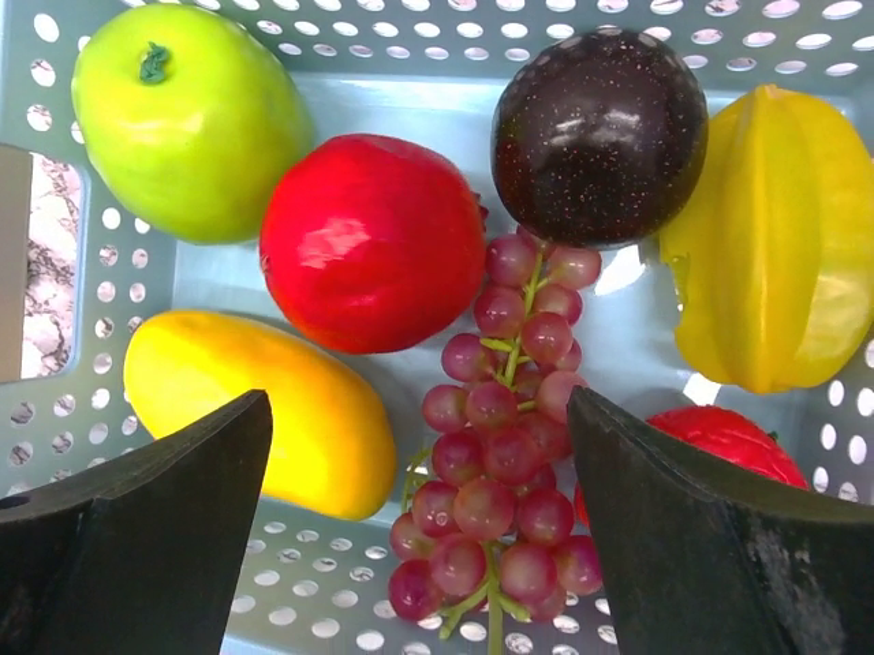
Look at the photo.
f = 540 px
Does the dark plum at (598, 128) measure less than 10 centimeters from side to side? Reply YES or NO. YES
Checking: how far is the dark plum at (598, 128) from my camera right now? Tell me briefly. Roughly 14.4 centimeters.
